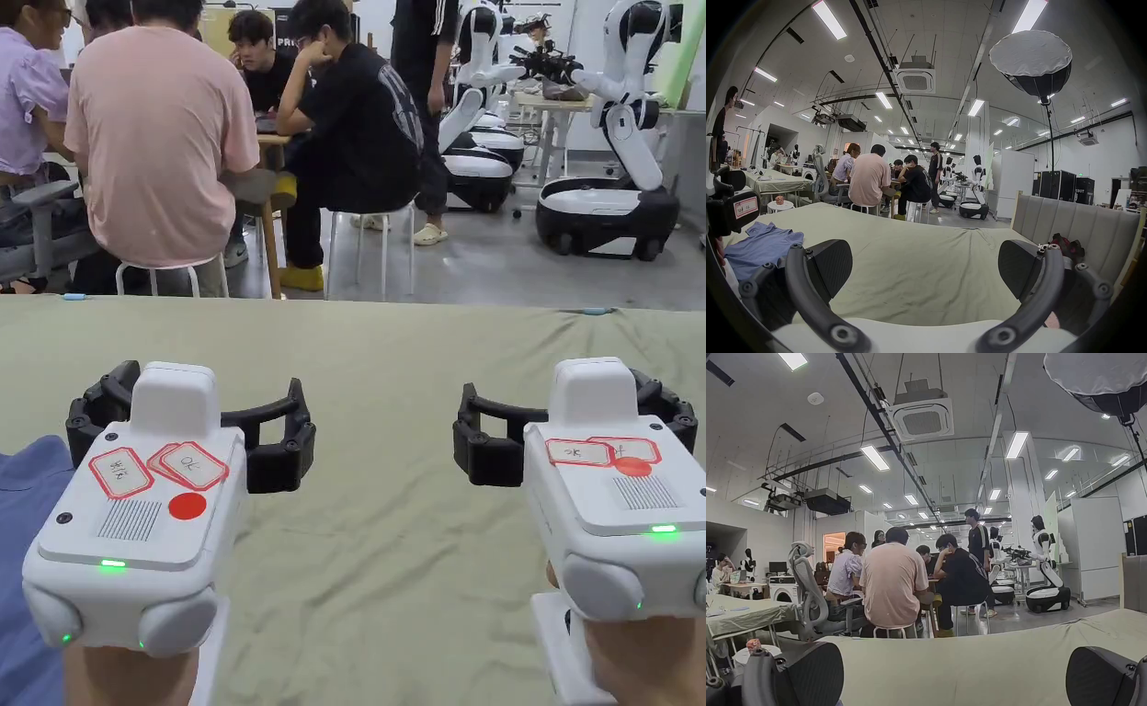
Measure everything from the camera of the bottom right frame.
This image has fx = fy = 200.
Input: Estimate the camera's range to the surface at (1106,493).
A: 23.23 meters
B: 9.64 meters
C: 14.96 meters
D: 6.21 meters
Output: D
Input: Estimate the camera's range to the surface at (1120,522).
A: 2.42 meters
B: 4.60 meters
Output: A
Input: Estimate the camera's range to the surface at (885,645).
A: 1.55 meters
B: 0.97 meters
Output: B
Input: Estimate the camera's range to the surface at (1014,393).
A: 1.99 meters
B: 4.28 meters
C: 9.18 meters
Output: B
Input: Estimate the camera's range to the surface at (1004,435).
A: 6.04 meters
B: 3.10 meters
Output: A
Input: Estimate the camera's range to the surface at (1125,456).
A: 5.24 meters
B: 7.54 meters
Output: A
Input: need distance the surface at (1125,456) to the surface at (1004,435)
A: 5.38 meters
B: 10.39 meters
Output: A
